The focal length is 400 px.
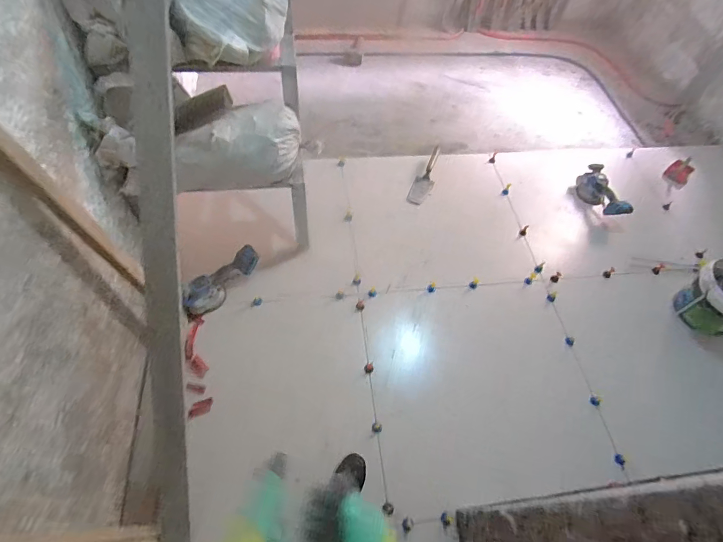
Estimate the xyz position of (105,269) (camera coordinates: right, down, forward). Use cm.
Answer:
(-72.3, -0.5, 112.7)

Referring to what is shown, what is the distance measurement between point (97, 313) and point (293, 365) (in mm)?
638

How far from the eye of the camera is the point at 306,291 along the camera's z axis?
1.530m

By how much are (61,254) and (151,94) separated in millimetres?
444

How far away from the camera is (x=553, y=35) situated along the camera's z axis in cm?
231.1

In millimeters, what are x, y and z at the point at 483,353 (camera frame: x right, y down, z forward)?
(451, 305, 1475)

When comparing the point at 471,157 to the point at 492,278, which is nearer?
the point at 492,278

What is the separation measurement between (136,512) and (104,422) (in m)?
0.305

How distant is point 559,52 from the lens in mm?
2262

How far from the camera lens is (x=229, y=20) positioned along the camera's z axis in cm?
103.5

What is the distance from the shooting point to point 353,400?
1.365m

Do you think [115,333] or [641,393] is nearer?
[115,333]

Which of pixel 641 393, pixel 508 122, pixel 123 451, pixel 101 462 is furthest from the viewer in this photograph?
pixel 508 122

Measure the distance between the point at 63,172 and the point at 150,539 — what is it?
0.953m

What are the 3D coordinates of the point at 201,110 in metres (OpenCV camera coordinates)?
(-0.445, -0.448, 1.113)

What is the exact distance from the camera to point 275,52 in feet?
3.813

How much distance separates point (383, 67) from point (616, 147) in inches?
50.56

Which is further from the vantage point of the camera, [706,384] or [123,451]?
[706,384]

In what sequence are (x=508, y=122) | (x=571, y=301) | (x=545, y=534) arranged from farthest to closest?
(x=508, y=122), (x=571, y=301), (x=545, y=534)

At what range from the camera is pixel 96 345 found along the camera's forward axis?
1.056 m

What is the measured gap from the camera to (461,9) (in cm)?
237.8

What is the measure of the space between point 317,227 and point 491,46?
1723 mm

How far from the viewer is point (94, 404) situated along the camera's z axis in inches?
40.20
